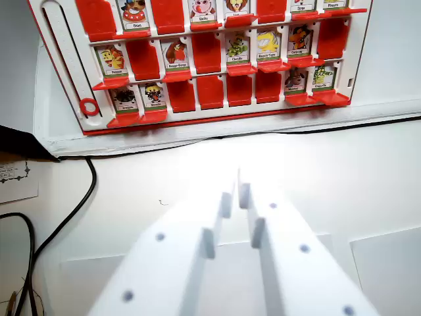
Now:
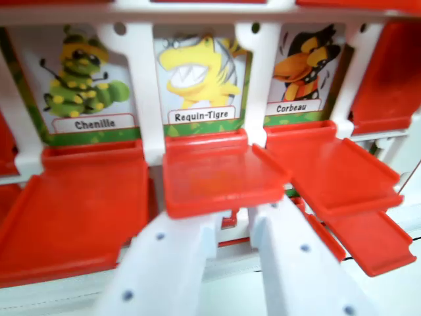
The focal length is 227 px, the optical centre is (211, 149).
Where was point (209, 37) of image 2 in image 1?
[269, 31]
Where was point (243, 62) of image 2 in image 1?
[279, 37]
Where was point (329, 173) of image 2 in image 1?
[304, 63]
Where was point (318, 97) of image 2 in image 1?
[305, 47]
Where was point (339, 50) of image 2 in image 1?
[309, 31]
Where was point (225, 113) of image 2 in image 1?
[274, 54]
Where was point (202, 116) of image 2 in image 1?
[267, 55]
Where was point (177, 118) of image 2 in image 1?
[259, 56]
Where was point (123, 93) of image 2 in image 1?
[246, 48]
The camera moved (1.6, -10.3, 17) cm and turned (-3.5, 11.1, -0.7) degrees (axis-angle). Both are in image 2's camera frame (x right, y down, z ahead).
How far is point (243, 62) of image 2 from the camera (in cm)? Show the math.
In image 1: (279, 37)
Lens distortion: small
With the camera's turn undone = (279, 37) rotated by (3.5, -11.1, 0.7) degrees = (236, 25)
Shift in y = 25 - 62 = -37 px
Pixels from centre = 25 - 149 = -124 px
Depth = (focal length · move down - pixels from centre · move ahead) / shift = (227 · (-10.3) - (-124) · 17) / (-37) = (-2338.1 - (-2108)) / (-37) = -230.1 / (-37) = 6.2 cm
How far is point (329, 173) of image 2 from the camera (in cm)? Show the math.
In image 1: (304, 63)
Lens distortion: small
With the camera's turn undone = (304, 63) rotated by (3.5, -11.1, 0.7) degrees = (259, 53)
Shift in y = 53 - 173 = -120 px
Pixels from centre = 53 - 149 = -96 px
Depth = (focal length · move down - pixels from centre · move ahead) / shift = (227 · (-10.3) - (-96) · 17) / (-120) = (-2338.1 - (-1632)) / (-120) = -706.1 / (-120) = 5.9 cm
